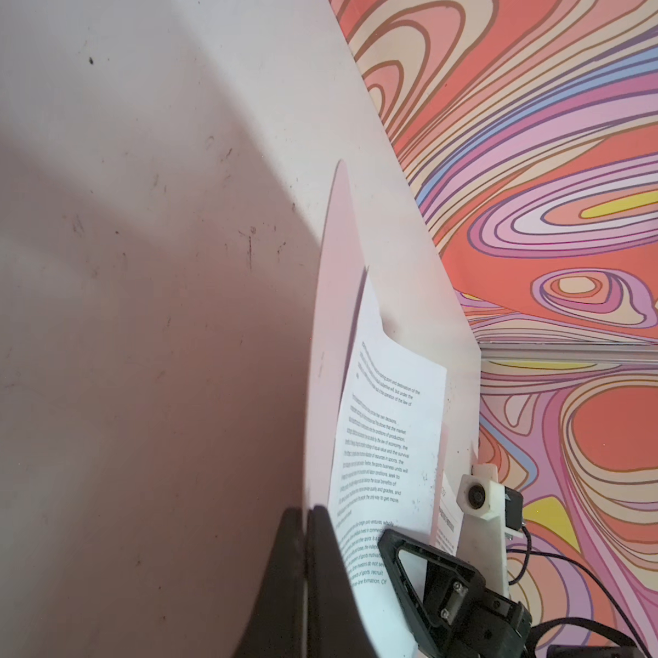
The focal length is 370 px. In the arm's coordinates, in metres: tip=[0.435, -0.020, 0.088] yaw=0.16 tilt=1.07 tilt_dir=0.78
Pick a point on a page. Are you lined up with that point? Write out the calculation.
Page: pixel (387, 442)
Where the gripper would land if lowered straight down: (123, 479)
Error right in the picture: about 0.188 m
Error up in the picture: about -0.020 m (measured parallel to the ground, though from here the point appears above the landing spot)
Picture right, in the arm's axes = (cos(yaw), sin(yaw)) = (cos(0.16), sin(0.16)) = (0.987, 0.159)
Picture up, in the arm's axes = (-sin(yaw), cos(yaw)) = (-0.159, 0.987)
Move = error right * picture right + error up * picture up = 0.188 * (0.987, 0.159) + (-0.020) * (-0.159, 0.987) = (0.189, 0.010) m
Target = tip + move = (0.435, -0.020) + (0.189, 0.010) = (0.624, -0.010) m
Distance to move = sqrt(0.189^2 + 0.010^2) = 0.189 m
Lined up (within 0.02 m)? 0.189 >= 0.02, so no
